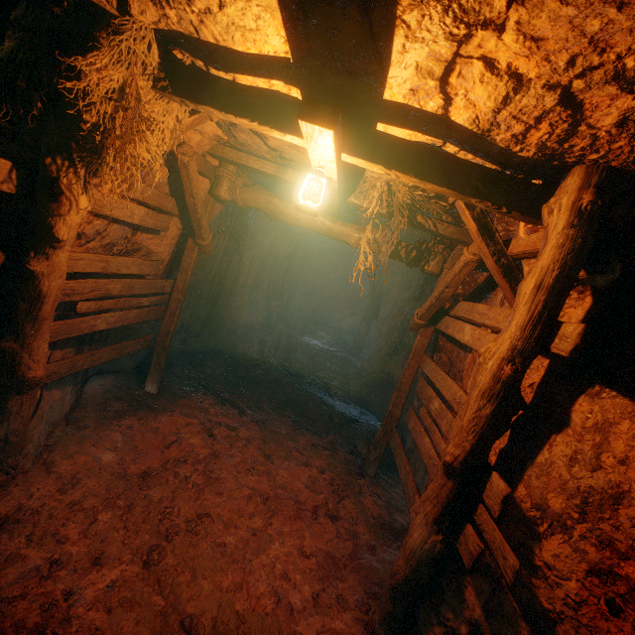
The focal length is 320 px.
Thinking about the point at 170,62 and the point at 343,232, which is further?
the point at 343,232

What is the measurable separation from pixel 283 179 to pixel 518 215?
321cm

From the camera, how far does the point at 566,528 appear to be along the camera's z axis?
83.6 inches

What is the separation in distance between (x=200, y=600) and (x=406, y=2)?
452 cm

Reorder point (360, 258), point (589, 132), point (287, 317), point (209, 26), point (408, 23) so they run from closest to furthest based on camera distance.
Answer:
point (408, 23) < point (589, 132) < point (209, 26) < point (360, 258) < point (287, 317)

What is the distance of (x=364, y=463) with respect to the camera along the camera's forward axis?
5516 mm

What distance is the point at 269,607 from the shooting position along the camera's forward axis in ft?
9.53

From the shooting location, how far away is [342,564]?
3748 millimetres

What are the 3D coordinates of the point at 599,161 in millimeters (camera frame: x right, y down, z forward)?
(1981, -1097, 2229)

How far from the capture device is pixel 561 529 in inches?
84.4

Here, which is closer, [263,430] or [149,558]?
[149,558]

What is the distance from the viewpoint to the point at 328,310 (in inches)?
756

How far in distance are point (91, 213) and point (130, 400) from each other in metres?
3.15

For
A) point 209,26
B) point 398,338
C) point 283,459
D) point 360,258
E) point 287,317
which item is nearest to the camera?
point 209,26

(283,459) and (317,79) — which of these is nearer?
(317,79)

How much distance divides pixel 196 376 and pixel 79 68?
570 cm

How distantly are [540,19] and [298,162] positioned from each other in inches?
144

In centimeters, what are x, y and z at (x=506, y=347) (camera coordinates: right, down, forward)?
(150, 24, 252)

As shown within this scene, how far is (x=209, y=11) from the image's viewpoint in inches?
87.3

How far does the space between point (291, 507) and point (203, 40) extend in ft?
16.7

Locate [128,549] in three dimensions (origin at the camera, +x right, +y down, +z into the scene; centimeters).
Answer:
(-179, 219, 301)

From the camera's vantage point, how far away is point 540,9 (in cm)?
136

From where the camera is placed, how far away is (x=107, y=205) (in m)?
3.61
